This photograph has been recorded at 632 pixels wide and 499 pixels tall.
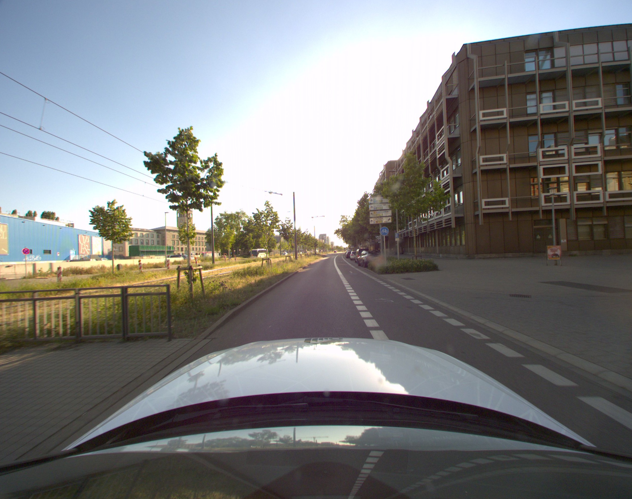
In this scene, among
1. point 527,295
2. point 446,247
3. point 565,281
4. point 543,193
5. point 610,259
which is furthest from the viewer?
point 446,247

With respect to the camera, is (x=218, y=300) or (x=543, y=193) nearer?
(x=218, y=300)

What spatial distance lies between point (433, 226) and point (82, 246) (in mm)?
70852

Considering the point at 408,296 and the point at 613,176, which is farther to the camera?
the point at 613,176

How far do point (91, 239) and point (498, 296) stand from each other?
76.7 metres

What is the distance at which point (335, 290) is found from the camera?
9068 millimetres

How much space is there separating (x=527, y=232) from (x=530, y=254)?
208 centimetres

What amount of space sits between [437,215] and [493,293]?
25.7m

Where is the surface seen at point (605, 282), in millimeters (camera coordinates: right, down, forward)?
(10086, 1208, 8359)

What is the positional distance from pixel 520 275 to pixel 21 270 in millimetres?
44740

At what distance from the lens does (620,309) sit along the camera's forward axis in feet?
16.9

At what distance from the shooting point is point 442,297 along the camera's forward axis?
7.16m

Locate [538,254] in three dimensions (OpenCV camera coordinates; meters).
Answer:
(20.48, 0.55, 22.18)

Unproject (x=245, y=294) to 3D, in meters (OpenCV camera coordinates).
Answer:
(-2.35, 1.44, 7.38)

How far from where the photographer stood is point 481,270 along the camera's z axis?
1419 centimetres

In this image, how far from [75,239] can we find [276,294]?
65462mm

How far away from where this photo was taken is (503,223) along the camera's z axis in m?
22.5

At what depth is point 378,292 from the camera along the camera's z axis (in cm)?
832

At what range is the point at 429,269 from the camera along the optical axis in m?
15.7

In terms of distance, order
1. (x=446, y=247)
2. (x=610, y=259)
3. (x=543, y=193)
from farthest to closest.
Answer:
1. (x=446, y=247)
2. (x=543, y=193)
3. (x=610, y=259)

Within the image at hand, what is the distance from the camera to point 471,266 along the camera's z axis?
1652 centimetres

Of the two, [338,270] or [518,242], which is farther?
[518,242]

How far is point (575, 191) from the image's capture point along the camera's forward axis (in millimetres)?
20892
